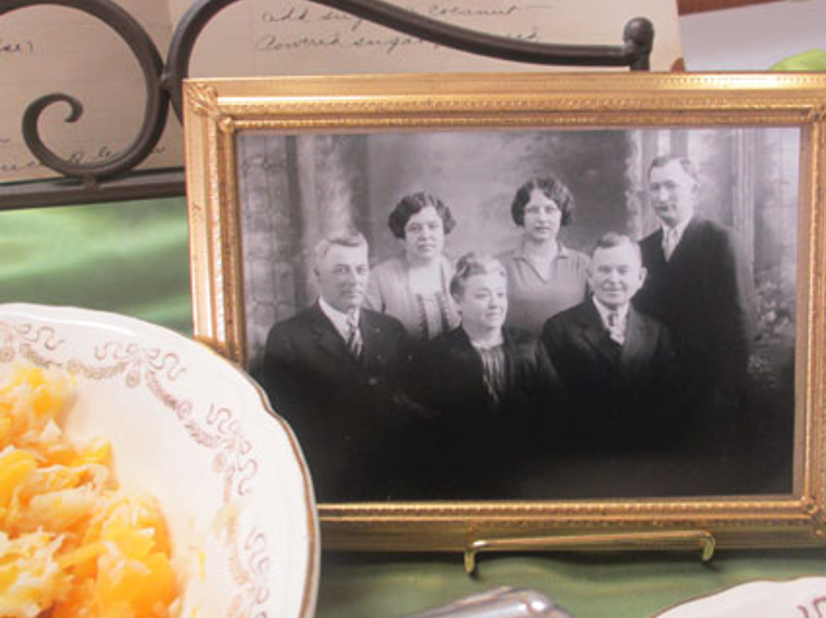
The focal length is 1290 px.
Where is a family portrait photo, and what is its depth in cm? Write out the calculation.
Position in the image: (527, 308)
Opposite edges: (243, 292), (795, 327)
Span in the image = sqrt((795 - 243)^2 + (327 - 292)^2) = 553 px
True span: about 17.0 cm
Distance = focal length * true span / span in the image = 1290 * 17.0 / 553 = 39.7 cm
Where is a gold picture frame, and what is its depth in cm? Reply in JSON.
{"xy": [564, 131], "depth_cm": 39.5}
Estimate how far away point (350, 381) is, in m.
0.398
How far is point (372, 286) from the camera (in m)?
0.397
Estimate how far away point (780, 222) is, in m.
0.398
